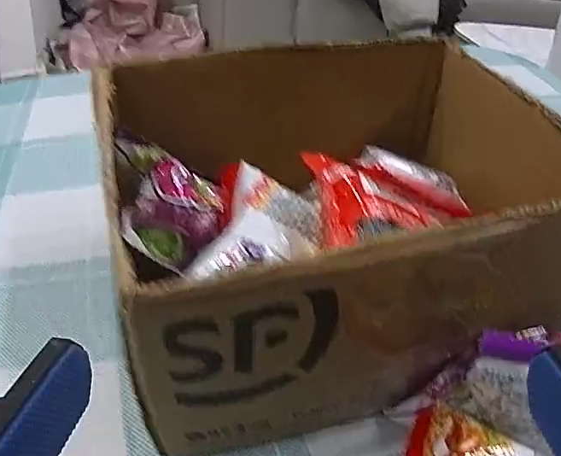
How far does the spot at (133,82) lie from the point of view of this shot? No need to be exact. Approximately 30 cm
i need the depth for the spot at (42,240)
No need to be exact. Approximately 35 cm
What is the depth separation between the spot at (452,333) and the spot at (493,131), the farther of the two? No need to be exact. Approximately 9 cm
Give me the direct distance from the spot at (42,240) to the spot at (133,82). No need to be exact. Approximately 14 cm
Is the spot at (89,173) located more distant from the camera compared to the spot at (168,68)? Yes
